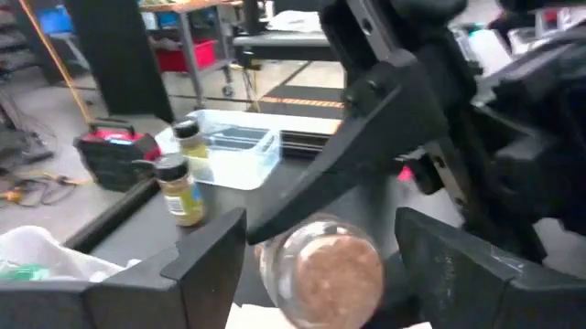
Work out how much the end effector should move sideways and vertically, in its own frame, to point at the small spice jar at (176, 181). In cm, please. Left: 17.1 centimeters / down: 9.8 centimeters
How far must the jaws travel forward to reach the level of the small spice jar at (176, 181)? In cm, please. ~26.9 centimeters
